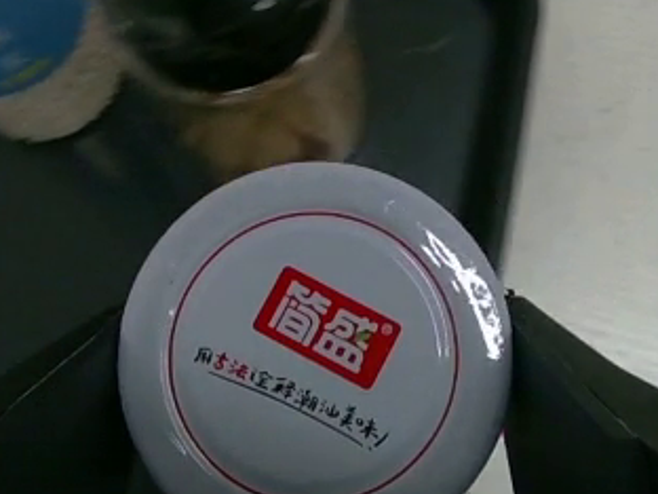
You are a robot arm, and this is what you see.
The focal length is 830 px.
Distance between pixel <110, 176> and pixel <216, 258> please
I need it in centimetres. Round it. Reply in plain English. Just about 18cm.
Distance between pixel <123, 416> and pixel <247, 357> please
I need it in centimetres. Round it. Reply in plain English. Just about 2cm.
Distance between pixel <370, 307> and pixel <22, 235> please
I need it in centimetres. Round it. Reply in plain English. Just about 21cm.
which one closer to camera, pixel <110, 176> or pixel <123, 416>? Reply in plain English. It's pixel <123, 416>.
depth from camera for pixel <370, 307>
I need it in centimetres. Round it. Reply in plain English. About 12cm.
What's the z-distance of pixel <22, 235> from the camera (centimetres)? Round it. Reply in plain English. 29cm.
